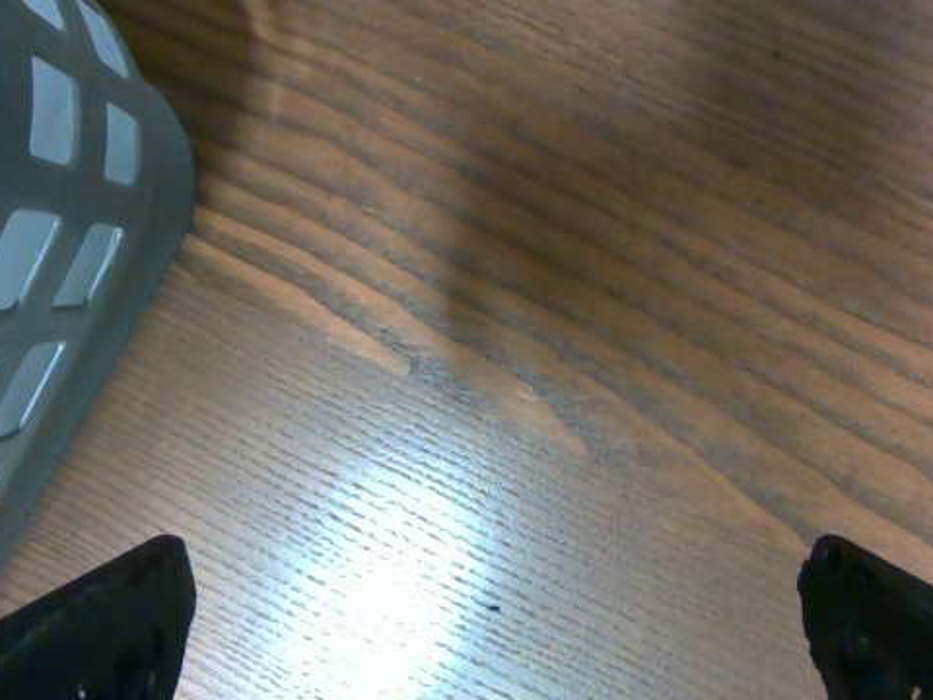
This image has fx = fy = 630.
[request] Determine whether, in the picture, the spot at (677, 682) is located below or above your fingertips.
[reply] below
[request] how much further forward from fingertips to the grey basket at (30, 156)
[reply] 0.053m
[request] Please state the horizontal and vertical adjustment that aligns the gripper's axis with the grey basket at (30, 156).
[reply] left by 0.088m, then up by 0.053m
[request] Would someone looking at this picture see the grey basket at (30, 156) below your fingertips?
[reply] no
